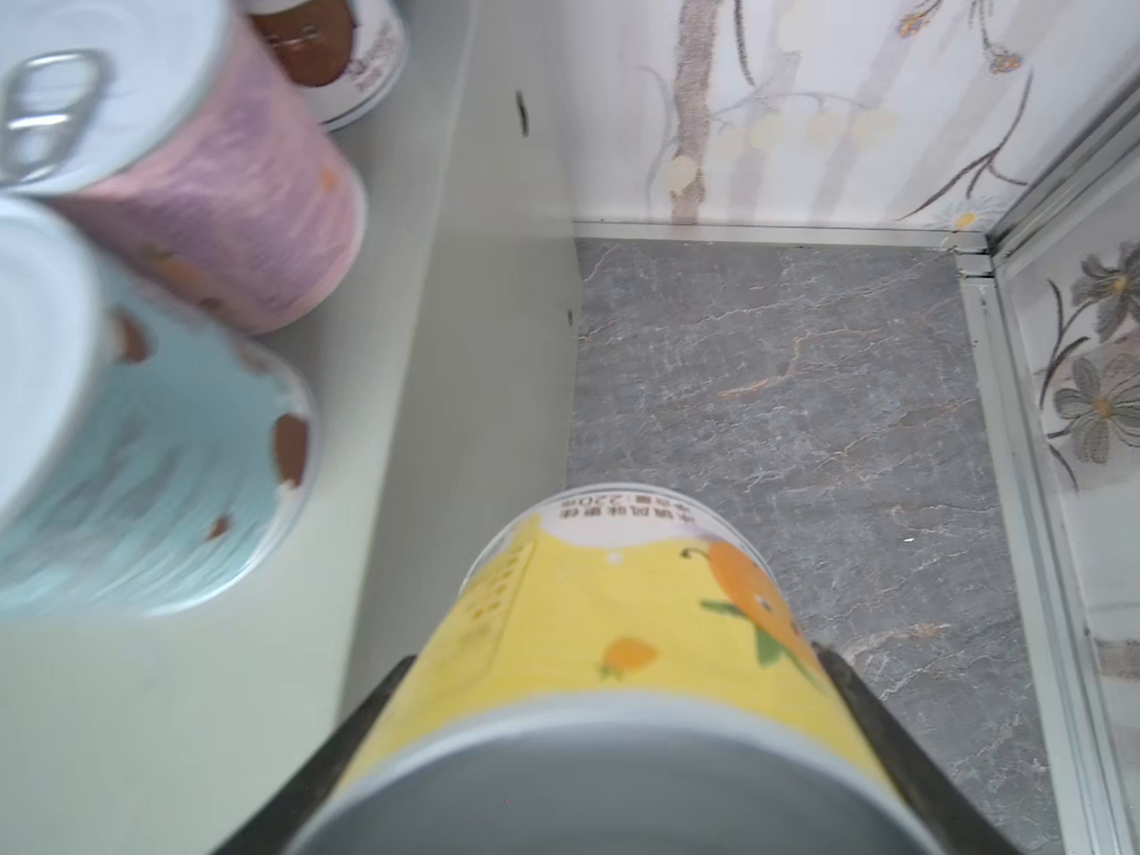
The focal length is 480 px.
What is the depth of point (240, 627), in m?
0.13
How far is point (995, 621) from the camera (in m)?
0.44
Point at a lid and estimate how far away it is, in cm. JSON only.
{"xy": [156, 43], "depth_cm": 10.7}
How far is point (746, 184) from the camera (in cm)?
55.2
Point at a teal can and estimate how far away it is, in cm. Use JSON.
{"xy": [118, 432], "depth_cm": 8.7}
